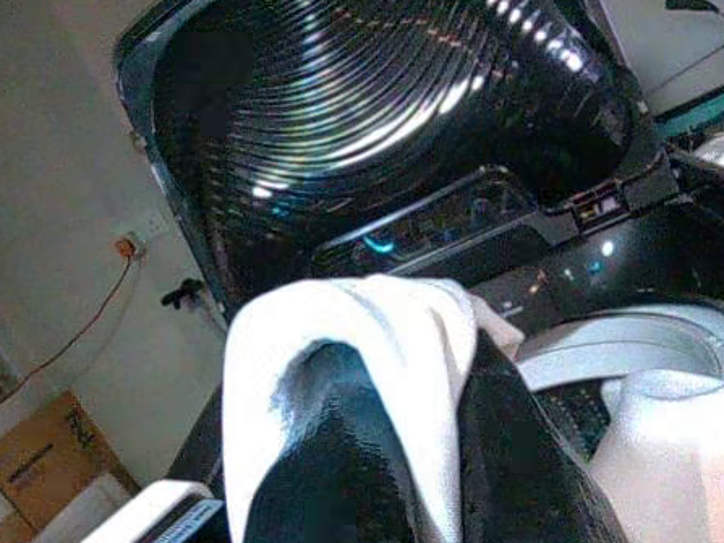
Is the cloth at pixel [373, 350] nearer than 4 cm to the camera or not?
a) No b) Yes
a) No

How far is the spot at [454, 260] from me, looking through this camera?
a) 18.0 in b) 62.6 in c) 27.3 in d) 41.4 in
c) 27.3 in

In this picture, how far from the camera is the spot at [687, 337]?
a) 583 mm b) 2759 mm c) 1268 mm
a) 583 mm

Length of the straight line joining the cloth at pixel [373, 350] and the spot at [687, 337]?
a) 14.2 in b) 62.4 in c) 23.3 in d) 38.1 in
c) 23.3 in

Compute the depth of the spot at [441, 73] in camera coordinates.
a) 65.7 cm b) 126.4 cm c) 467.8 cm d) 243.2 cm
a) 65.7 cm

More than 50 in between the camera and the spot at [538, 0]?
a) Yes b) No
b) No

